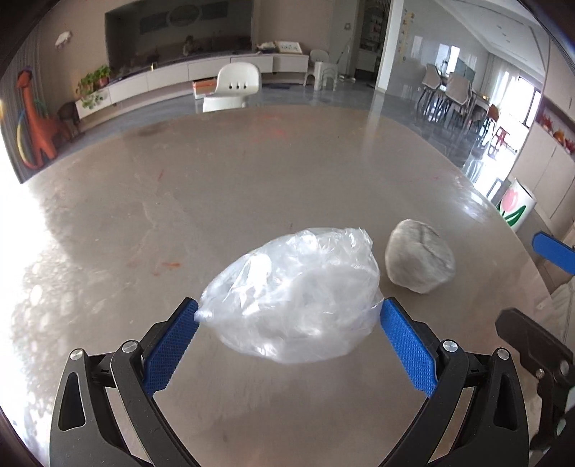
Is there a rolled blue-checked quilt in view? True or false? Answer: False.
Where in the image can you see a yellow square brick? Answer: No yellow square brick in view, so I can't say.
Point to any counter, then give the depth in centimetres. Answer: (251,187), 22 centimetres
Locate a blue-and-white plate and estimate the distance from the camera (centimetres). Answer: There isn't a blue-and-white plate in this view.
